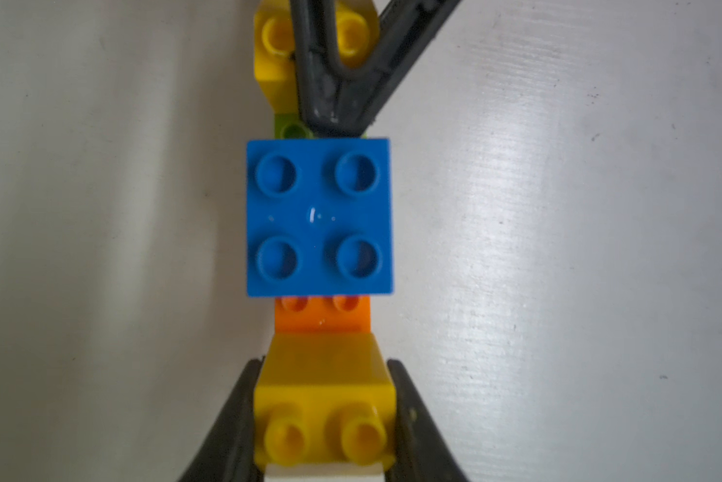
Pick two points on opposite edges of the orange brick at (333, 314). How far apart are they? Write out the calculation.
Physical size ~ 2.9 cm
Opposite edges: (275, 316), (370, 314)
Size in the image = sqrt((370 - 275)**2 + (316 - 314)**2) = 95 px
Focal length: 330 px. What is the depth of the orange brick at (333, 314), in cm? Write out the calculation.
Distance from the camera = focal length * physical size / size in the image = 330 * 2.9 / 95 = 10.1 cm
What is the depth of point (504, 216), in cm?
16.5
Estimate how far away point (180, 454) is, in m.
0.156
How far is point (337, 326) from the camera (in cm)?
9.9
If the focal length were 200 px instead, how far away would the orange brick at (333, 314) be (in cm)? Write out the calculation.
Distance from the camera = focal length * physical size / size in the image = 200 * 2.9 / 95 = 6.1 cm
